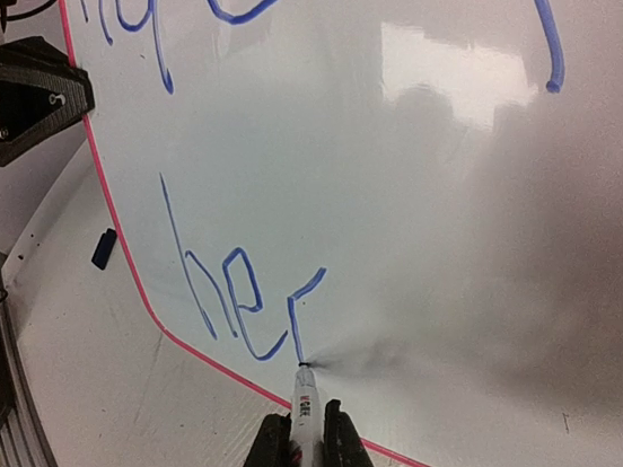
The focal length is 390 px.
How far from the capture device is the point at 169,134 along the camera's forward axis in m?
0.138

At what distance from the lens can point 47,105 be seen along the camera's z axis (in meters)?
0.168

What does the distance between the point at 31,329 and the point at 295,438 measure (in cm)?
45.4

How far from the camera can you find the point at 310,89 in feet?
0.317

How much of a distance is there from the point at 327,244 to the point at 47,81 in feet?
0.512

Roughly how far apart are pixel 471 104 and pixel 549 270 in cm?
4.4

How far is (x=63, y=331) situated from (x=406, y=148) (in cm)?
40.1

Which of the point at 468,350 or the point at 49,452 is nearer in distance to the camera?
the point at 468,350

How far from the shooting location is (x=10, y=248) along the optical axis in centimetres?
50.7

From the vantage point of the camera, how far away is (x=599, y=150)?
0.064m

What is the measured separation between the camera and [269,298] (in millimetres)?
152

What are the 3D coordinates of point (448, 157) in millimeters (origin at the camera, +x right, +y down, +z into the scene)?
(32, -18, 85)

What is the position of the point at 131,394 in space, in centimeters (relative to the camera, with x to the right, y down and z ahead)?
(-14.7, 13.1, 27.6)

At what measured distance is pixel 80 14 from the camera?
0.135 meters

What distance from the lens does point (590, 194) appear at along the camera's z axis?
0.226ft

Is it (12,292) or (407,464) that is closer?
(407,464)

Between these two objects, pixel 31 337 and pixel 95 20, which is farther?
pixel 31 337
